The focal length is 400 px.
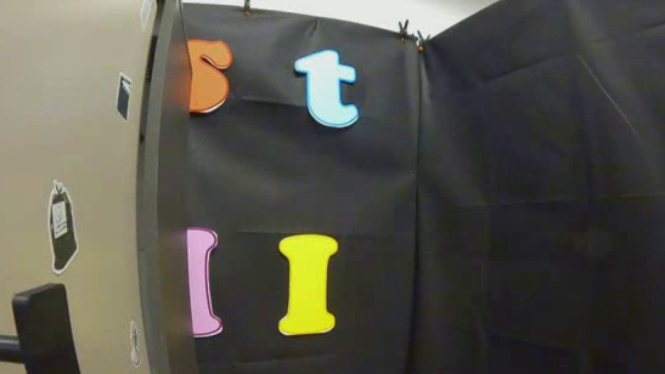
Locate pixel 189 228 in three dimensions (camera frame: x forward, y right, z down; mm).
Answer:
(817, -318, 103)

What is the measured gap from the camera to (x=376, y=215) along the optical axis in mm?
970

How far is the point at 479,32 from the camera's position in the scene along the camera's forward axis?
878mm

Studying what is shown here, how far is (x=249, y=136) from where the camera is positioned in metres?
0.89

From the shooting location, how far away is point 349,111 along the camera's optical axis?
38.60 inches

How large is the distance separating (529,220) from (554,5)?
541 millimetres

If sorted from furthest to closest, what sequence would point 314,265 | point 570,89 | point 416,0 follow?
point 416,0
point 314,265
point 570,89

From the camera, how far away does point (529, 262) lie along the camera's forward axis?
0.70 meters

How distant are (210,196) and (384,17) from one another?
83.1cm

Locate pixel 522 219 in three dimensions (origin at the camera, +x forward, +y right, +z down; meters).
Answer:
(0.734, 0.392, 0.070)

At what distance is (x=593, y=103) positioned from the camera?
600mm

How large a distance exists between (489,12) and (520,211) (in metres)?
0.57

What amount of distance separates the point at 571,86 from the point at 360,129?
0.53m

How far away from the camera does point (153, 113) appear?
33.7cm

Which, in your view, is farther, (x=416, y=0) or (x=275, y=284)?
(x=416, y=0)

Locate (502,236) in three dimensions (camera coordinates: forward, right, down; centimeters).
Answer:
(77.2, 36.5, 11.4)

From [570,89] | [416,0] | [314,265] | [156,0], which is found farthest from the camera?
[416,0]

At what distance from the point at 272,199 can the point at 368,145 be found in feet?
0.97

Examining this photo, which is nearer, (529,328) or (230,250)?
(529,328)

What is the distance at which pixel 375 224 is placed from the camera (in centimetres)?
96.6

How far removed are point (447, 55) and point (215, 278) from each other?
87.8cm

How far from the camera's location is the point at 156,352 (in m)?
0.30

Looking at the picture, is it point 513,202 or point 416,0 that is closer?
point 513,202
